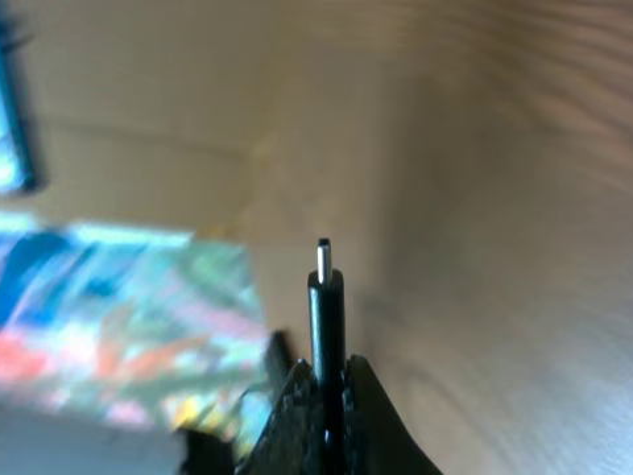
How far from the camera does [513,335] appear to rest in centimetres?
25.9

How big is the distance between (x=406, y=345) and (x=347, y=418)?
291 mm

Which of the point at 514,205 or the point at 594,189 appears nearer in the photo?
the point at 594,189

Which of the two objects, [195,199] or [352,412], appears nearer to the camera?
[352,412]

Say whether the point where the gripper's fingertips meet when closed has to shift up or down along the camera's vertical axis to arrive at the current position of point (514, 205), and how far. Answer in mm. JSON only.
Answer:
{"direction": "up", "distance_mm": 55}

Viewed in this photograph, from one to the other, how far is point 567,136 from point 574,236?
0.186 feet

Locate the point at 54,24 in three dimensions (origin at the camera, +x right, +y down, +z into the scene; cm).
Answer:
(-40.3, -32.8, 65.4)

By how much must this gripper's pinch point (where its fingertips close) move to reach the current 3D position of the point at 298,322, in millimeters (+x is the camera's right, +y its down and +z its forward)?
(-24, 80, 485)

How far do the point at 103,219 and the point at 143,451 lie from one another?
0.58m

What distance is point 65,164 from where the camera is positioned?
76.8cm

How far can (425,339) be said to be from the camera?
33.4 cm

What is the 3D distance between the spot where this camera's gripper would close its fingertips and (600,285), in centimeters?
18.5

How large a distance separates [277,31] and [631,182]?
0.67 m

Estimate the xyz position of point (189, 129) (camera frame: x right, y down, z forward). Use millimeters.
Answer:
(-238, -201, 799)

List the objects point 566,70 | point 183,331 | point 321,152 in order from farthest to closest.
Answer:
point 183,331 → point 321,152 → point 566,70

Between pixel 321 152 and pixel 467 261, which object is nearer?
pixel 467 261

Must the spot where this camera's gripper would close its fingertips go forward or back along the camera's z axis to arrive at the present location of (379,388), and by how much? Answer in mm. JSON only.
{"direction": "back", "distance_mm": 18}

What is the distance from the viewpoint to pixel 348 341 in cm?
44.6

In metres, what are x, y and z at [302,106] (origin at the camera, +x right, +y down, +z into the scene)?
(-0.021, -0.195, 0.636)

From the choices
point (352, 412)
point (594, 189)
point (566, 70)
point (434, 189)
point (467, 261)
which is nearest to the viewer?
point (352, 412)

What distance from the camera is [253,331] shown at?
105.9cm

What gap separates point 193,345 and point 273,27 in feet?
2.39

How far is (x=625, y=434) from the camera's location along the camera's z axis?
196mm

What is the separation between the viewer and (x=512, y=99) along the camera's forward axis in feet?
0.90

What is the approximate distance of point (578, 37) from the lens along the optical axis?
23.5cm

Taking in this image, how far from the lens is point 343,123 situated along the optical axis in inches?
19.87

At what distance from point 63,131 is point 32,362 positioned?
0.53 metres
